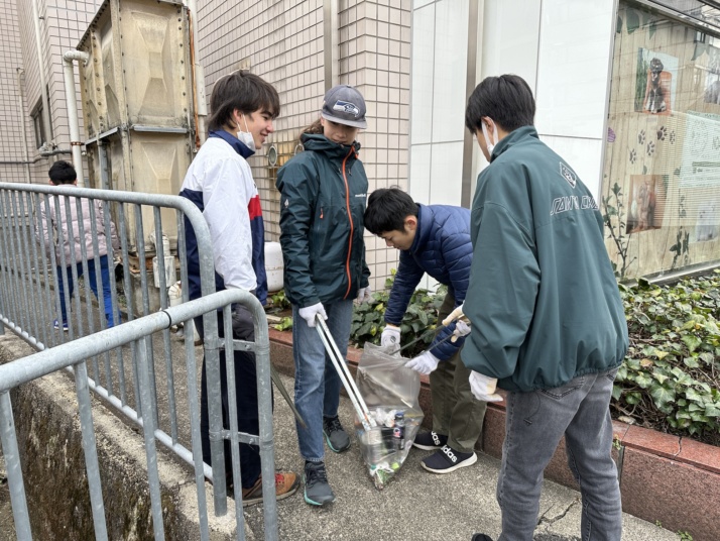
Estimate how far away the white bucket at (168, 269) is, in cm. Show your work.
Endpoints: (167, 255), (167, 287)
Physical size ~ 22.2 cm
Size in the image = 287 - 255 = 32 px
Focal length ~ 500 px
Distance from the camera = focal length * physical size / size in the image = 500 * 22.2 / 32 = 346.9 cm
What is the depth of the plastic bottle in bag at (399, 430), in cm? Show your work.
Endpoints: (399, 411), (399, 450)
Physical size ~ 21.8 cm
Size in the image = 450 - 411 = 39 px
Distance from the camera = focal length * physical size / size in the image = 500 * 21.8 / 39 = 279.5 cm
